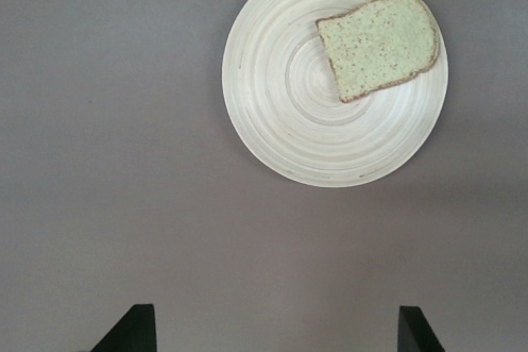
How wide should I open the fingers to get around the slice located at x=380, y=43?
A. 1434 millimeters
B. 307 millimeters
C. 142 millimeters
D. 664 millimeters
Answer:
C
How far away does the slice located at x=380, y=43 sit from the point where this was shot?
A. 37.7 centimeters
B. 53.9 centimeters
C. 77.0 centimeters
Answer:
B
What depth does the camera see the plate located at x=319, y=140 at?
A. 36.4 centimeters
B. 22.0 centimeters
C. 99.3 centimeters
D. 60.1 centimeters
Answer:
D
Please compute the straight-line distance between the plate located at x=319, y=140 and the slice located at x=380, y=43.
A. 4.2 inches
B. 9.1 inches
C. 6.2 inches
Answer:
C
